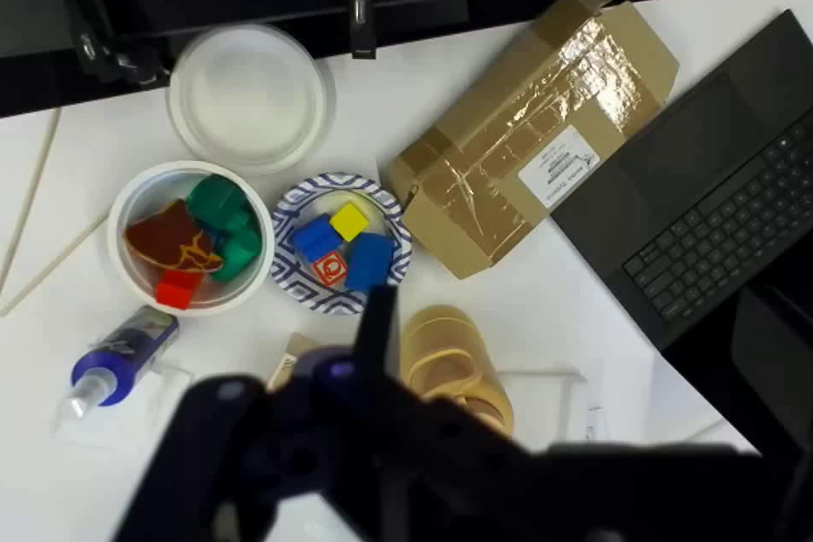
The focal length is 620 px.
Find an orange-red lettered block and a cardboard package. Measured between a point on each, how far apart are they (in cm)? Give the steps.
Orange-red lettered block: pixel (329, 268), depth ≈ 65.8 cm
Cardboard package: pixel (537, 134), depth ≈ 62.7 cm
Offset in the image plane ≈ 25.5 cm
Depth offset = 65.8 - 62.7 = 3.1 cm
Straight-line distance = √(offset in the image plane² + depth offset²) = √(25.5² + 3.1²) = 25.7 cm
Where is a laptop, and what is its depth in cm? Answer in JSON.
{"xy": [707, 193], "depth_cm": 71.7}
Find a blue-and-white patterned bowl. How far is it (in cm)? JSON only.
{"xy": [293, 285], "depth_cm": 66.2}
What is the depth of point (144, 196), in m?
0.60
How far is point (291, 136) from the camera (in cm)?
65.1
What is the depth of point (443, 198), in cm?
63.4
